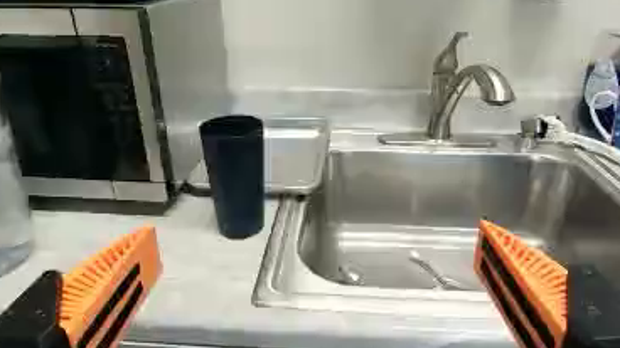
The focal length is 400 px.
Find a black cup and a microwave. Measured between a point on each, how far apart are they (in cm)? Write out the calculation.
Black cup: at (233, 138), depth ≈ 53.8 cm
Microwave: at (108, 88), depth ≈ 56.5 cm
Offset in the image plane ≈ 19.5 cm
Depth offset = 56.5 - 53.8 = 2.7 cm
Straight-line distance = √(offset in the image plane² + depth offset²) = √(19.5² + 2.7²) = 19.7 cm
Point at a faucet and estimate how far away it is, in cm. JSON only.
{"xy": [450, 84], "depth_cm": 79.5}
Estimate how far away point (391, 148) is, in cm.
86.7
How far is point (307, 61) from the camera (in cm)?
95.1
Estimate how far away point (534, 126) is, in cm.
85.9
